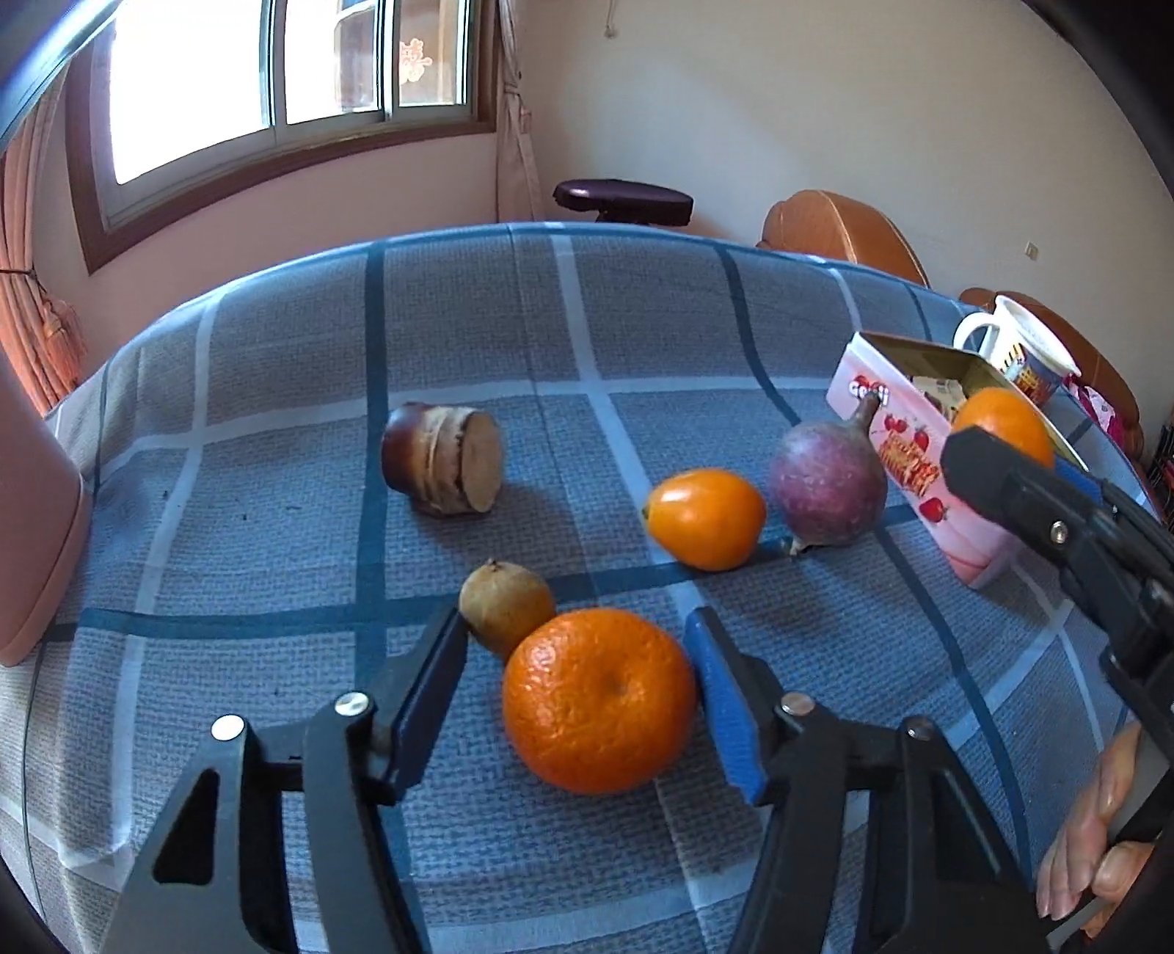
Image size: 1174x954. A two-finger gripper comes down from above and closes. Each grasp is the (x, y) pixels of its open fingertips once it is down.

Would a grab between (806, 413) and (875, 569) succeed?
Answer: Yes

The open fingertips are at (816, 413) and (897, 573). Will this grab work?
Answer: Yes

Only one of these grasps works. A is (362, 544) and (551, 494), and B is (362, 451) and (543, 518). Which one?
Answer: B

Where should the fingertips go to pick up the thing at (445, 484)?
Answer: [[360, 492], [536, 456]]

